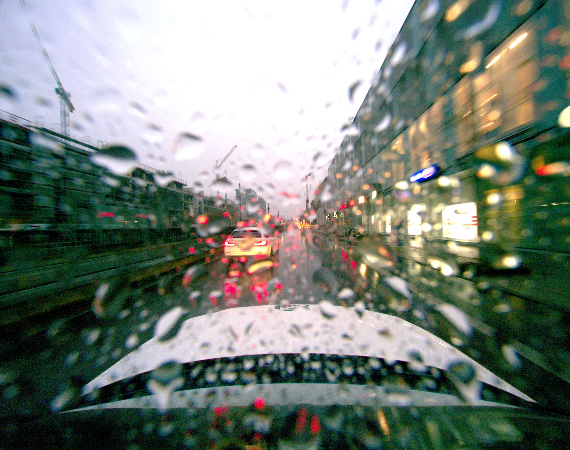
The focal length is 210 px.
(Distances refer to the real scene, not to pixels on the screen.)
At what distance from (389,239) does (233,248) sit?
9.15m

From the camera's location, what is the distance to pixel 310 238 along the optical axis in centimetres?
7322

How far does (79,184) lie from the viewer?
46.2m

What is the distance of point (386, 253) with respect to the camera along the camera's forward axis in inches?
440

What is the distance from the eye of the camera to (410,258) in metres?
9.07

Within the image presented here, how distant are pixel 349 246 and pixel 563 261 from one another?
9188mm

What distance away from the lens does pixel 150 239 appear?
6045 millimetres

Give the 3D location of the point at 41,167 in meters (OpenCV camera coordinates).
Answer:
(-45.78, -10.22, 39.46)

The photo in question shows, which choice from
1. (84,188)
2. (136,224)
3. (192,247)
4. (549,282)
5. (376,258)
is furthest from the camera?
(84,188)

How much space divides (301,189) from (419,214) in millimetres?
48756

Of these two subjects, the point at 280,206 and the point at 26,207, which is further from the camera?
the point at 280,206

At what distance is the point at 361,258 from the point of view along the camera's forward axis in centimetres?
941

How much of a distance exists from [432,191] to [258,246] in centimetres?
1346

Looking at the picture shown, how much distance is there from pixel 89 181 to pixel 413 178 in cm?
6373

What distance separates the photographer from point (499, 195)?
380 inches

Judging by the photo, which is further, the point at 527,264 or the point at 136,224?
the point at 136,224

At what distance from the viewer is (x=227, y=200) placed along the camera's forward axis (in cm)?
725

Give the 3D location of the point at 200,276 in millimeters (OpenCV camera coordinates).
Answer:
(-2962, 1743, 7101)

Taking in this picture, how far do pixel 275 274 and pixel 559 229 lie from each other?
26504 millimetres

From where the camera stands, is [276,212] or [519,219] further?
[276,212]

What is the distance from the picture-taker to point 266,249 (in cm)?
762

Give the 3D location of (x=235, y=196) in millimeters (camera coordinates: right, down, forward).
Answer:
(-1875, -963, 7497)

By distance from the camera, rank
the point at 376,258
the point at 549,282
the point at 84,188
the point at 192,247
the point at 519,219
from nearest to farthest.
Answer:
the point at 549,282, the point at 192,247, the point at 376,258, the point at 519,219, the point at 84,188
